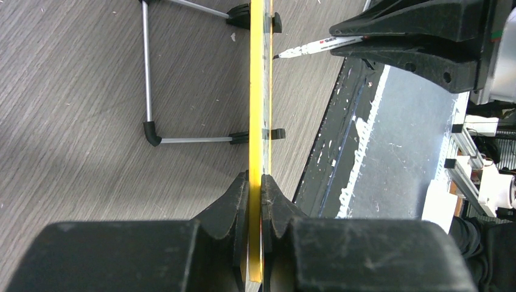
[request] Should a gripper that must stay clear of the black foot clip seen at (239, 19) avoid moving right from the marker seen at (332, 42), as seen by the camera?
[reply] no
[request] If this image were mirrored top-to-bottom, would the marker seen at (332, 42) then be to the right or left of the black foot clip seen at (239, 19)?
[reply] right
